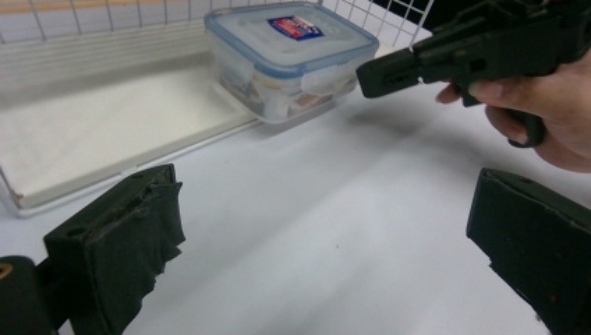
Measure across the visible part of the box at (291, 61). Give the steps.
Physical size ≈ 12.8 cm
Edges: (213, 70), (375, 52)
Size in the image = √((375 − 213)² + (70 − 52)²) = 163 px
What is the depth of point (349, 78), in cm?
24.4
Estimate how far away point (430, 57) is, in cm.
19.4
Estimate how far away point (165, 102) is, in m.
0.221
